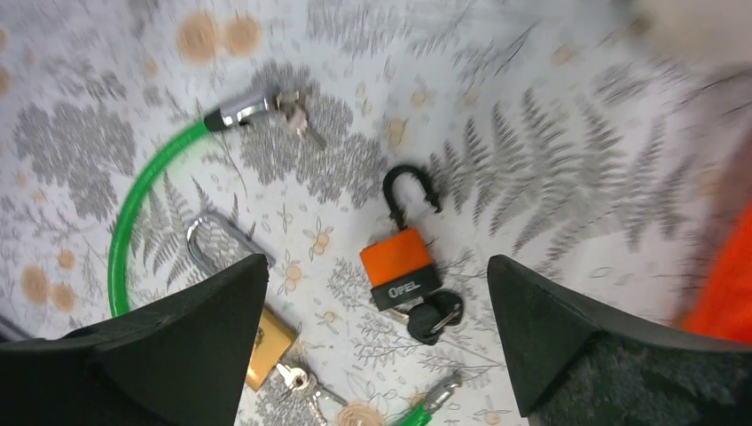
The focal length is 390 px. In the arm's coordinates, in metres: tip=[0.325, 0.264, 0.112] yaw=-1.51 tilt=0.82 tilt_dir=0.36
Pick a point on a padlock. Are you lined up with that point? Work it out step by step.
Padlock: at (398, 264)
Spot straight below the gripper: (431, 228)
Offset right in the picture ≈ -0.017 m
Offset up in the picture ≈ -0.021 m
Picture right, in the arm's axes = (cos(yaw), sin(yaw)) = (cos(-1.51), sin(-1.51)) = (0.061, -0.998)
Picture up, in the arm's axes = (-sin(yaw), cos(yaw)) = (0.998, 0.061)
Move = offset right × picture right + offset up × picture up = -0.017 × (0.061, -0.998) + (-0.021) × (0.998, 0.061) = (-0.022, 0.016) m
New position = tip + move = (0.325, 0.264) + (-0.022, 0.016) = (0.303, 0.280) m
Length of the move = √((-0.022)² + 0.016²) = 0.027 m
Lined up (within 0.02 m)? 0.027 ≥ 0.02, so no
